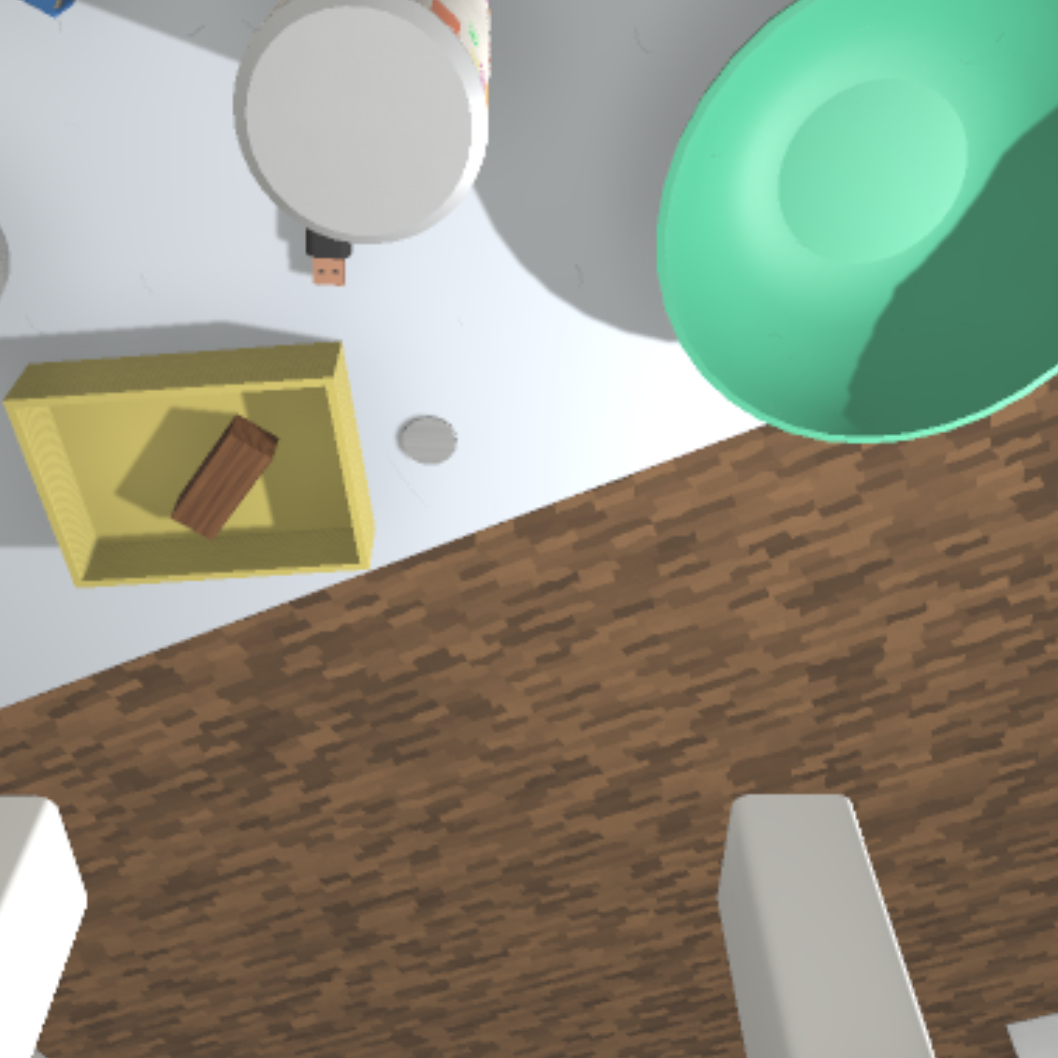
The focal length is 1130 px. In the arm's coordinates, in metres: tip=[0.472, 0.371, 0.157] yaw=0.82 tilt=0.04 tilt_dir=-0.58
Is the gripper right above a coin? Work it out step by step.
Coin: pixel (430, 439)
Going straight down, the gripper lands at: (460, 110)
Error right in the picture ~ -0.021 m
Error up in the picture ~ -0.173 m
Picture right, in the arm's axes = (cos(yaw), sin(yaw)) = (cos(0.82), sin(0.82)) = (0.682, 0.731)
Picture up, in the arm's axes = (-sin(yaw), cos(yaw)) = (-0.731, 0.682)
Move = error right * picture right + error up * picture up = -0.021 * (0.682, 0.731) + (-0.173) * (-0.731, 0.682) = (0.112, -0.133) m
Goal = tip + move = (0.472, 0.371) + (0.112, -0.133) = (0.584, 0.238) m
Distance to move = sqrt(0.112**2 + (-0.133)**2) = 0.174 m
Lined up (within 0.02 m)? 0.174 >= 0.02, so no
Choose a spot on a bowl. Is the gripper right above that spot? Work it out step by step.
Bowl: pixel (919, 192)
Going straight down, the gripper lands at: (460, 110)
Error right in the picture ~ 0.166 m
Error up in the picture ~ -0.065 m
Picture right, in the arm's axes = (cos(yaw), sin(yaw)) = (cos(0.82), sin(0.82)) = (0.682, 0.731)
Picture up, in the arm's axes = (-sin(yaw), cos(yaw)) = (-0.731, 0.682)
Move = error right * picture right + error up * picture up = 0.166 * (0.682, 0.731) + (-0.065) * (-0.731, 0.682) = (0.161, 0.077) m
Goal = tip + move = (0.472, 0.371) + (0.161, 0.077) = (0.633, 0.448) m
Distance to move = sqrt(0.161**2 + 0.077**2) = 0.178 m
Lined up (within 0.02 m)? 0.178 >= 0.02, so no
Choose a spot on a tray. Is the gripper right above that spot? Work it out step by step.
Tray: pixel (158, 447)
Going straight down, the gripper lands at: (460, 110)
Error right in the picture ~ -0.138 m
Error up in the picture ~ -0.176 m
Picture right, in the arm's axes = (cos(yaw), sin(yaw)) = (cos(0.82), sin(0.82)) = (0.682, 0.731)
Picture up, in the arm's axes = (-sin(yaw), cos(yaw)) = (-0.731, 0.682)
Move = error right * picture right + error up * picture up = -0.138 * (0.682, 0.731) + (-0.176) * (-0.731, 0.682) = (0.035, -0.221) m
Goal = tip + move = (0.472, 0.371) + (0.035, -0.221) = (0.507, 0.150) m
Distance to move = sqrt(0.035**2 + (-0.221)**2) = 0.224 m
Lined up (within 0.02 m)? 0.224 >= 0.02, so no
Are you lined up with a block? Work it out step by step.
Block: pixel (225, 478)
Going straight down, the gripper lands at: (460, 110)
Error right in the picture ~ -0.107 m
Error up in the picture ~ -0.180 m
Picture right, in the arm's axes = (cos(yaw), sin(yaw)) = (cos(0.82), sin(0.82)) = (0.682, 0.731)
Picture up, in the arm's axes = (-sin(yaw), cos(yaw)) = (-0.731, 0.682)
Move = error right * picture right + error up * picture up = -0.107 * (0.682, 0.731) + (-0.180) * (-0.731, 0.682) = (0.059, -0.201) m
Goal = tip + move = (0.472, 0.371) + (0.059, -0.201) = (0.531, 0.170) m
Distance to move = sqrt(0.059**2 + (-0.201)**2) = 0.209 m
Lined up (within 0.02 m)? 0.209 >= 0.02, so no
